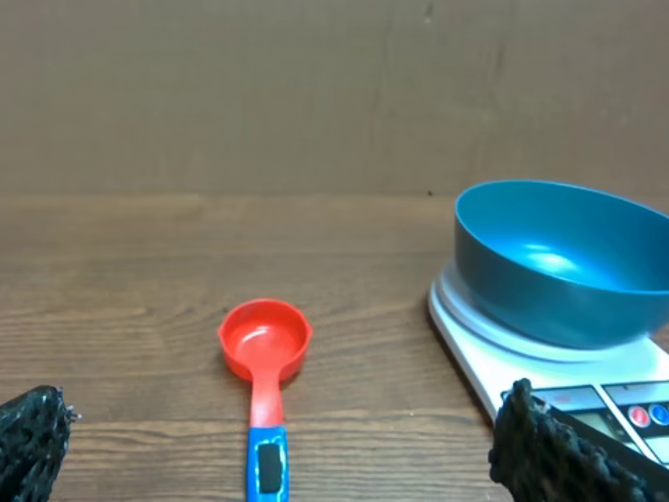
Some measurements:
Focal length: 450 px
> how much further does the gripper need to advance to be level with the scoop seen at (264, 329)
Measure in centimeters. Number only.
22.1
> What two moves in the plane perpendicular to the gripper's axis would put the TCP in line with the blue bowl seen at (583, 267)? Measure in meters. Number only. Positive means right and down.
(0.254, 0.110)
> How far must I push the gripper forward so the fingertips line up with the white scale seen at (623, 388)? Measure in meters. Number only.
0.161
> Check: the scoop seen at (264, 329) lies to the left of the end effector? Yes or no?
yes
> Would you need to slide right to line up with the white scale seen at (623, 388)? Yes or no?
yes
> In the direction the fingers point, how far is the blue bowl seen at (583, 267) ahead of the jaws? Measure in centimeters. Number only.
27.2
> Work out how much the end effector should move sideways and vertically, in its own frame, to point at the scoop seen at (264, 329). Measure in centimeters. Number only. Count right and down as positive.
(-1.9, 13.8)
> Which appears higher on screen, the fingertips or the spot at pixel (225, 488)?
the fingertips
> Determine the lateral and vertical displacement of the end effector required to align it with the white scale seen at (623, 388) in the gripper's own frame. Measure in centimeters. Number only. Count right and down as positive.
(22.6, 14.3)
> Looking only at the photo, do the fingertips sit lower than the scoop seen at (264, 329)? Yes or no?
yes
